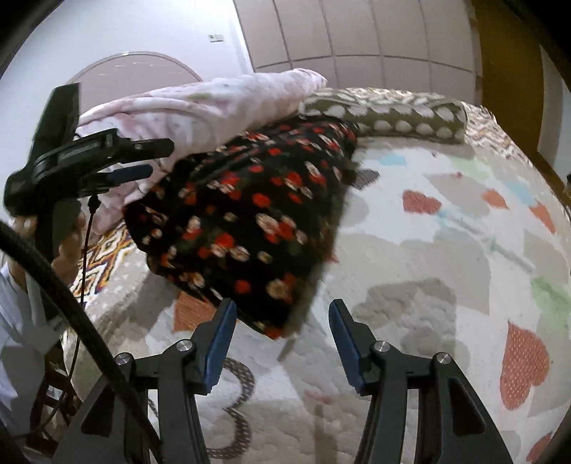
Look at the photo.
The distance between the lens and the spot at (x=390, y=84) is 1.39 meters.
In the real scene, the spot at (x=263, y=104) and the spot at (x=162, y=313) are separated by 0.63 meters, point to point.
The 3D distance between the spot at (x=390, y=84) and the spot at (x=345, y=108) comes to 1.72 meters.
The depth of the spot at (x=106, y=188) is 0.14 meters.
